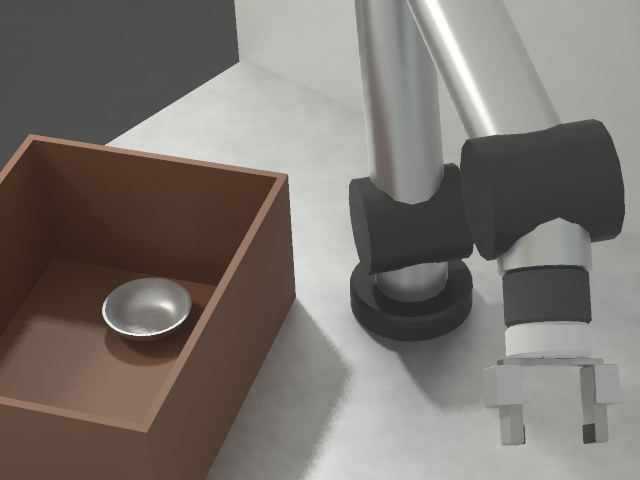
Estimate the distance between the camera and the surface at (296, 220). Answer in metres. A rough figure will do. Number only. 2.1
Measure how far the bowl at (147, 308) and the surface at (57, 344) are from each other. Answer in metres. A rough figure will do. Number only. 0.1
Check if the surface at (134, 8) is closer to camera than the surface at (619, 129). Nope
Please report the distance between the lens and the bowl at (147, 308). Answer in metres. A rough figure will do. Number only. 2.0
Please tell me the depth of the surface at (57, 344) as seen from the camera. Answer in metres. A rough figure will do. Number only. 1.9
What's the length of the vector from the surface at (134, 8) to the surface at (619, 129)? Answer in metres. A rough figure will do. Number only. 2.0
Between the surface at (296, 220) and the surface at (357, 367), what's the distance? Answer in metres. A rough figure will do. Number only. 0.3
